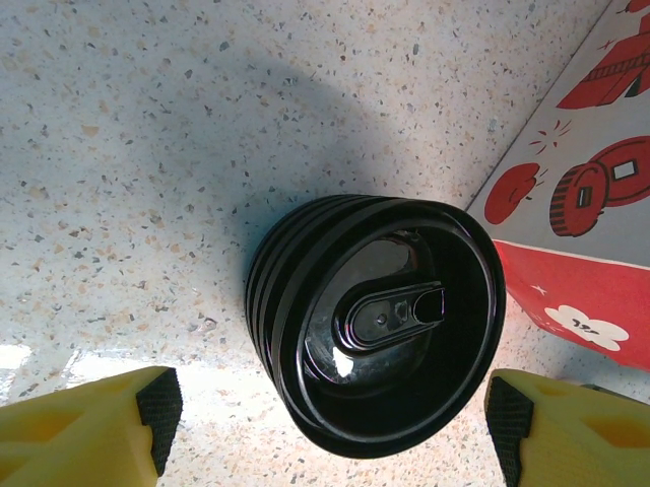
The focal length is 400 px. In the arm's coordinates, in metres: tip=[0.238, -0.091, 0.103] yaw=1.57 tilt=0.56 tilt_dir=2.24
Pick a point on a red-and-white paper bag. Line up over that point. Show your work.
Red-and-white paper bag: at (579, 224)
Where the gripper would land: (286, 342)
Offset right in the picture ≈ 0.128 m
Offset up in the picture ≈ 0.032 m
Picture right, in the arm's axes = (cos(yaw), sin(yaw)) = (cos(1.57), sin(1.57)) = (0.001, 1.000)
Picture up, in the arm's axes = (-sin(yaw), cos(yaw)) = (-1.000, 0.001)
Move = offset right · picture right + offset up · picture up = 0.128 · (0.001, 1.000) + 0.032 · (-1.000, 0.001) = (-0.032, 0.128) m
Goal = tip + move = (0.238, -0.091) + (-0.032, 0.128) = (0.206, 0.037) m
Distance to move = √((-0.032)² + 0.128²) = 0.132 m
Lined up before moving (within 0.02 m)? 0.132 ≥ 0.02, so no
